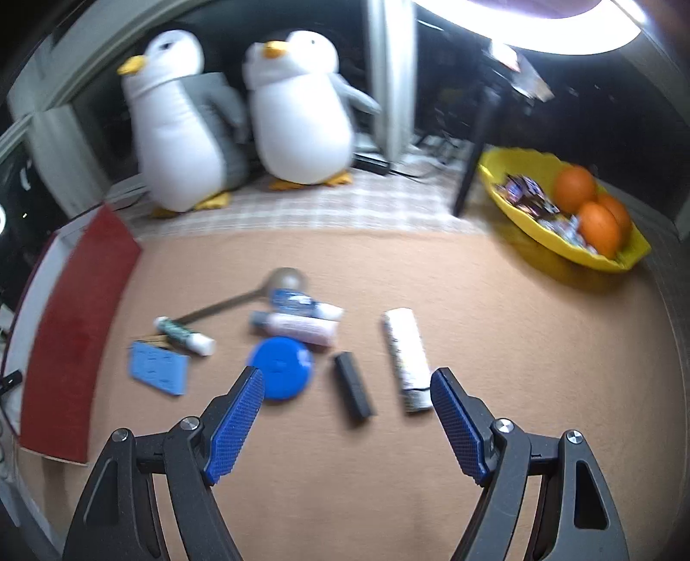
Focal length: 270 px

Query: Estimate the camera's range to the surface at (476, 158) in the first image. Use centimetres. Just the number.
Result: 23.5
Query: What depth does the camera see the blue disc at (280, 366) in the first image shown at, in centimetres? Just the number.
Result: 19.2
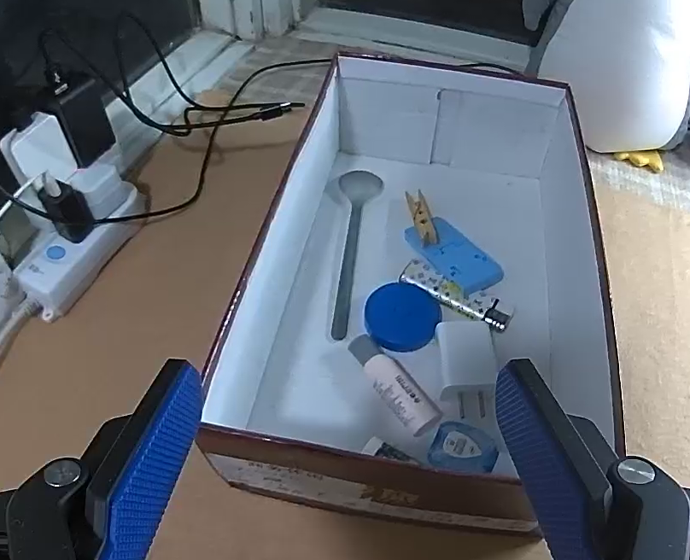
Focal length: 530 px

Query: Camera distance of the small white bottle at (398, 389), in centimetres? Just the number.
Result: 30.6
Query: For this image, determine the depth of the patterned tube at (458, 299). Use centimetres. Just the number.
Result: 35.6
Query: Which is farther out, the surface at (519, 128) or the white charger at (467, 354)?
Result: surface at (519, 128)
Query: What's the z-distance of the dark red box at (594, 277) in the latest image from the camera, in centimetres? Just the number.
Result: 26.4
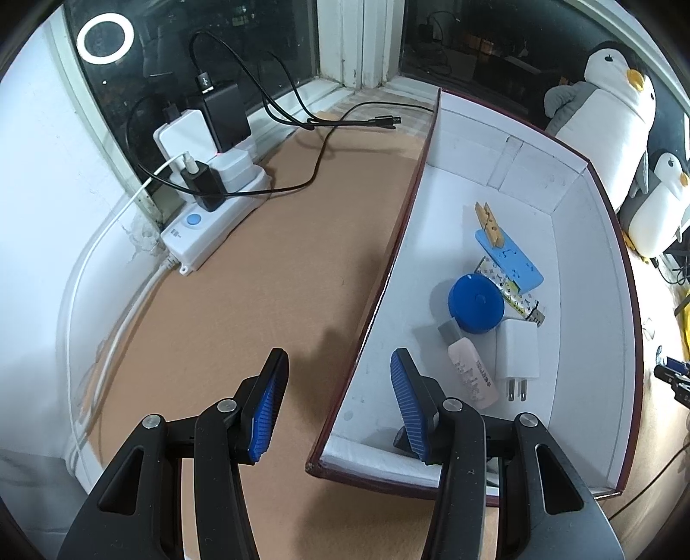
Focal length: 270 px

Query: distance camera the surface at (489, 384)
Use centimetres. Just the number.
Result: 15.6
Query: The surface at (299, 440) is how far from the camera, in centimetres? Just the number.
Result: 16.1
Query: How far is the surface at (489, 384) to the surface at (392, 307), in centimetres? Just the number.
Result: 9.6
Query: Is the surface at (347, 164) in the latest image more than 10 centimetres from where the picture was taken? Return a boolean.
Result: true
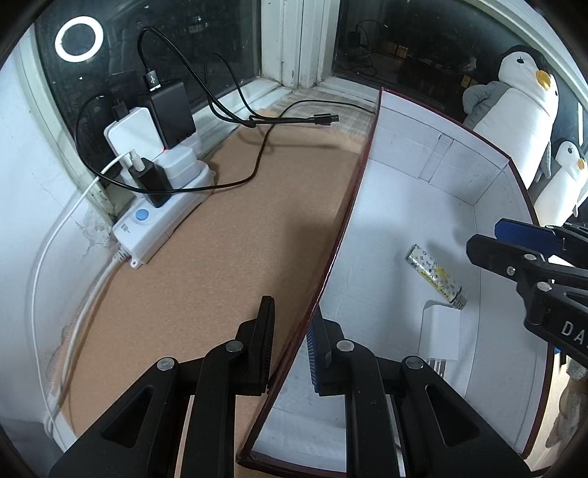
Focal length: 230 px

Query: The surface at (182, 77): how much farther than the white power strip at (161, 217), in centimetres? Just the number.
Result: 3.2
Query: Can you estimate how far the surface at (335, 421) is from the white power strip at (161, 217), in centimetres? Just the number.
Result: 23.0
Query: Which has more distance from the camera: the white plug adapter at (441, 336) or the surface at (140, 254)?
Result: surface at (140, 254)
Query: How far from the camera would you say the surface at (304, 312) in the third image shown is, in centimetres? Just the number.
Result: 20.5
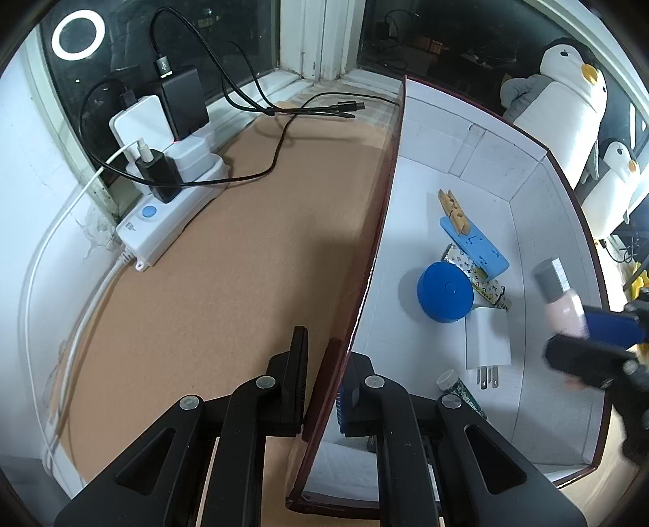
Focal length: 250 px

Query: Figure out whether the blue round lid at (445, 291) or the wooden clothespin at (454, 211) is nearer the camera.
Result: blue round lid
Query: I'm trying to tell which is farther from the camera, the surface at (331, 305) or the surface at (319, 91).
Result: surface at (319, 91)
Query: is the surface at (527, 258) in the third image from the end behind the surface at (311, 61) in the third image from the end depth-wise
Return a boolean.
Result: false
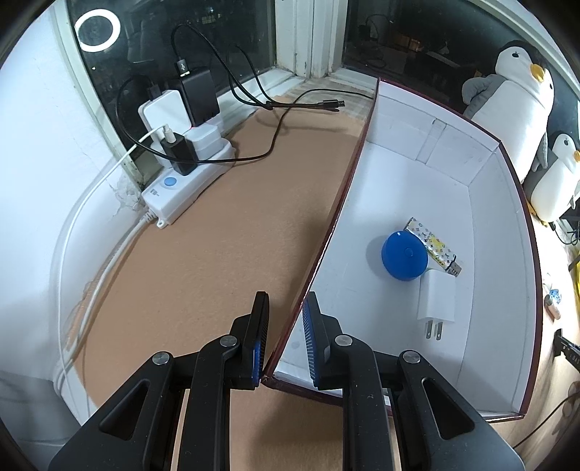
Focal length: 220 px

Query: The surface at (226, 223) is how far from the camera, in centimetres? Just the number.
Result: 22.6
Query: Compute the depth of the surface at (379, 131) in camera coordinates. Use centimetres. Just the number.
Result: 26.4
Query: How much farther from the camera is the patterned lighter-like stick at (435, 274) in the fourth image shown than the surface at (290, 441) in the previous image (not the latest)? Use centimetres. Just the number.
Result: 4.9
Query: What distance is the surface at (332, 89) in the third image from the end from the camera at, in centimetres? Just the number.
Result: 39.1
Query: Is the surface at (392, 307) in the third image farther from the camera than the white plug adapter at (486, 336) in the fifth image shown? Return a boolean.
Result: true
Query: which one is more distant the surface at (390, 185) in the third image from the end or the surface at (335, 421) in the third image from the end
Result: surface at (390, 185) in the third image from the end
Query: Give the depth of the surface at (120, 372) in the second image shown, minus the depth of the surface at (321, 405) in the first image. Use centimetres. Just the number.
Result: 14.4
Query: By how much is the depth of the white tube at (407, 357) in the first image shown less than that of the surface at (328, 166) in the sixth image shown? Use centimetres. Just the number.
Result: 7.0
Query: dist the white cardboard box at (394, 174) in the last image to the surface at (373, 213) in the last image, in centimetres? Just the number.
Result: 7.9
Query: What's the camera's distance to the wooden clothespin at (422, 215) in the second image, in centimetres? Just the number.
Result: 39.3
